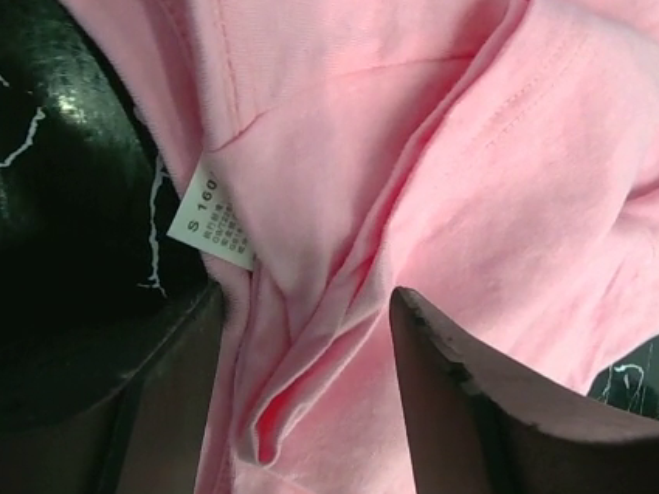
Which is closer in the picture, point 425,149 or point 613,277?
point 425,149

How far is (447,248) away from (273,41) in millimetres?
82

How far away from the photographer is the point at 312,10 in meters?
0.135

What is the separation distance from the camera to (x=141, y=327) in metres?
0.109

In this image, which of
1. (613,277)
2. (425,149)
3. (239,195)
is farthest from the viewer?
(613,277)

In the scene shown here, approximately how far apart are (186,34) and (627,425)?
10.4cm

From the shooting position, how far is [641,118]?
0.203 metres

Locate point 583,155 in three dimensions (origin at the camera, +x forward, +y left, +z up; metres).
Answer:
(0.191, -0.080, 0.029)

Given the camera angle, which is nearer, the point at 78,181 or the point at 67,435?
the point at 67,435

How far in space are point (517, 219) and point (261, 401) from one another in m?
0.095

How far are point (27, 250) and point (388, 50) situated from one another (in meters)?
0.099

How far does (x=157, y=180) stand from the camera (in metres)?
0.136

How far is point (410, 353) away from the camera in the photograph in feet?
0.399

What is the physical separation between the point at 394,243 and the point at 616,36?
98mm

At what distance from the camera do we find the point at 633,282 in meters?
0.276

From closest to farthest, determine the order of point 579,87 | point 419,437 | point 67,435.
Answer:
point 67,435, point 419,437, point 579,87

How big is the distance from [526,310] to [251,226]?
0.106 m

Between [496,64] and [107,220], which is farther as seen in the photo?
[496,64]

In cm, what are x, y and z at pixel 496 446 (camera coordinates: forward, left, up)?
(7.1, -1.9, -2.3)

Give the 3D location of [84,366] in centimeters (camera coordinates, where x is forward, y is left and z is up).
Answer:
(8.6, 3.5, -1.7)

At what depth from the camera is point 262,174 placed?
0.137 metres

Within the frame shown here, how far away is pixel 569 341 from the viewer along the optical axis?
0.254 m

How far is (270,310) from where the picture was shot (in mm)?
151
